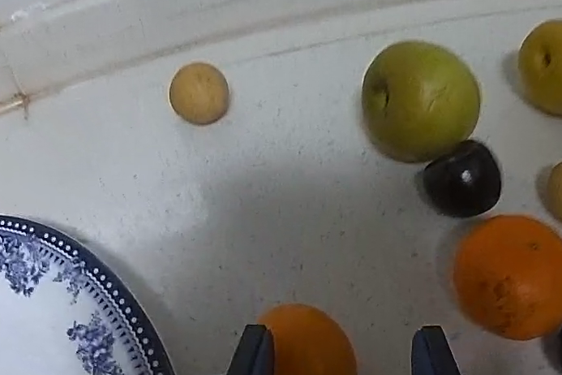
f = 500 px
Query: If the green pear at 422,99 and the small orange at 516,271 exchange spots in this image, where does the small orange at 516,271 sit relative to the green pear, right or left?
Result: Left
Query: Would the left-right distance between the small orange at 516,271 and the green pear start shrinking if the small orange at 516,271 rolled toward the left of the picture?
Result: Yes
